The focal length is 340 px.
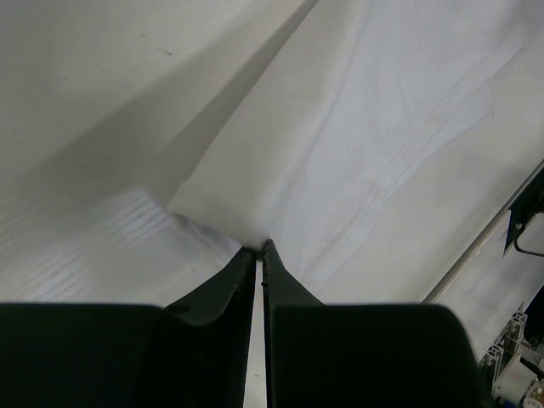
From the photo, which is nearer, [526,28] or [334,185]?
[334,185]

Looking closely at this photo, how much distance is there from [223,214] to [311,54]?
102mm

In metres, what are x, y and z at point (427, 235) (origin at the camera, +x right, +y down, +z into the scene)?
(0.179, 0.033, 0.385)

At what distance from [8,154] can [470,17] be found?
33.3 cm

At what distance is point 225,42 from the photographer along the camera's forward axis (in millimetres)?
165

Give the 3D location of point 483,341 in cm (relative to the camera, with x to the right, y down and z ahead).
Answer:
(48.8, 31.0, 76.3)

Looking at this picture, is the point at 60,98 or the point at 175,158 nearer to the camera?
the point at 60,98

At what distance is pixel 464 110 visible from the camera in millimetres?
329

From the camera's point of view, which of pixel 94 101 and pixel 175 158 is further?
pixel 175 158

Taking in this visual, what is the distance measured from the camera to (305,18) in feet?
0.609

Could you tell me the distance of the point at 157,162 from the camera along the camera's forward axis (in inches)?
6.59

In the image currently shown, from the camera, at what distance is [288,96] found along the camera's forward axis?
182 millimetres

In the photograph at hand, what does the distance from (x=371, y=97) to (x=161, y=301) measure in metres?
0.194

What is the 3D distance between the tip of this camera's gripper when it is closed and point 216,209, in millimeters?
34

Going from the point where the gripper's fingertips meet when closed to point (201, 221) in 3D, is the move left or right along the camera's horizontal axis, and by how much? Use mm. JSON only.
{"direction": "left", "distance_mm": 30}

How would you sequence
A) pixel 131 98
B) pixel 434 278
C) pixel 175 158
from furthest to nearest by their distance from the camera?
pixel 434 278
pixel 175 158
pixel 131 98

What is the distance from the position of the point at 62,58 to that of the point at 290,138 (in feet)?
0.353

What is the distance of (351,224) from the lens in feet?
0.914

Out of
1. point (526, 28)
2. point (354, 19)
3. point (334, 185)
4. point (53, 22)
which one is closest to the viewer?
point (53, 22)

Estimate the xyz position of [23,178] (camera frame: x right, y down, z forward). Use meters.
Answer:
(-0.102, -0.012, 0.136)

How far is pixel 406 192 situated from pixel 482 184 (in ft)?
0.598

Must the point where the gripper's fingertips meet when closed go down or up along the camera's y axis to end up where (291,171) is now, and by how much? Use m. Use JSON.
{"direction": "up", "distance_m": 0.037}

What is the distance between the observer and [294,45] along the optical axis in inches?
7.26

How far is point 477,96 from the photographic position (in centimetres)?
33.7

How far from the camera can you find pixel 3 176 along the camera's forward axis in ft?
0.432

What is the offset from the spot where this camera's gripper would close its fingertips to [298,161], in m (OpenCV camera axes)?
(0.021, -0.043, 0.040)

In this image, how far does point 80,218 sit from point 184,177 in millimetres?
54
